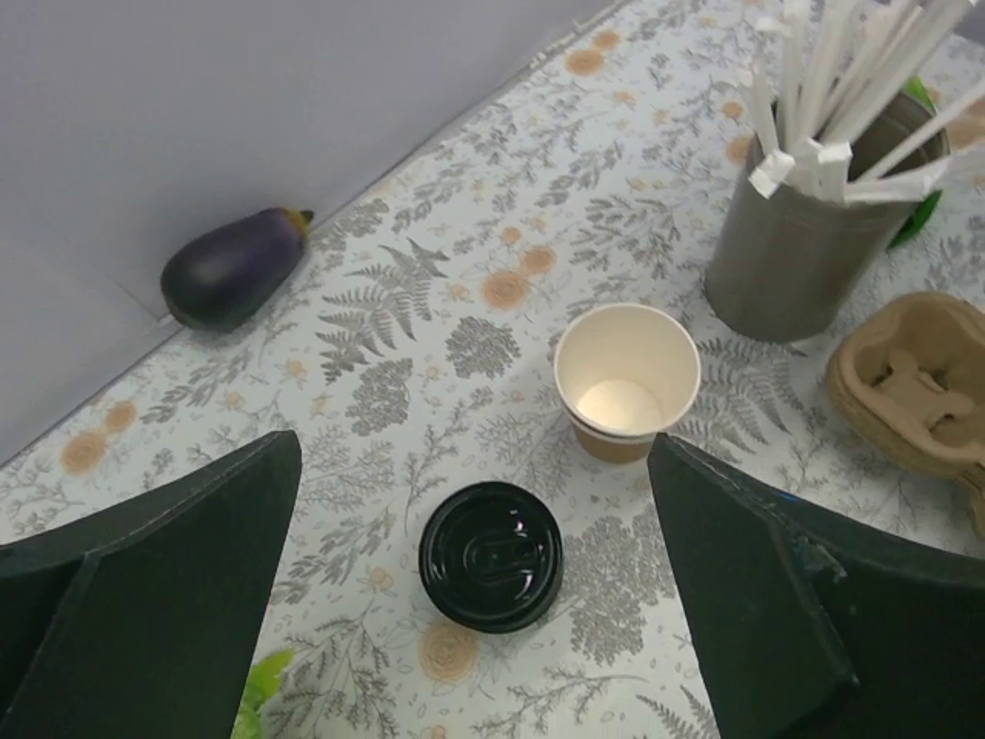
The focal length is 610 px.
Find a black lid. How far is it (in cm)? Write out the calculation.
Location: (490, 558)
Edges: (490, 482), (490, 631)
Apparent size = 631 - 482 = 149 px
True size ≈ 8.9 cm
Depth = focal length · true size / apparent size = 610 · 8.9 / 149 = 36.4 cm
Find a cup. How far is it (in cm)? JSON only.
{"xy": [627, 362], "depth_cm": 43.1}
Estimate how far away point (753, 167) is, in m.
0.38
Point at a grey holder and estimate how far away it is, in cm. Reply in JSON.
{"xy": [791, 254], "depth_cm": 37.5}
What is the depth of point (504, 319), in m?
0.51
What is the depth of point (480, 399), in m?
0.48
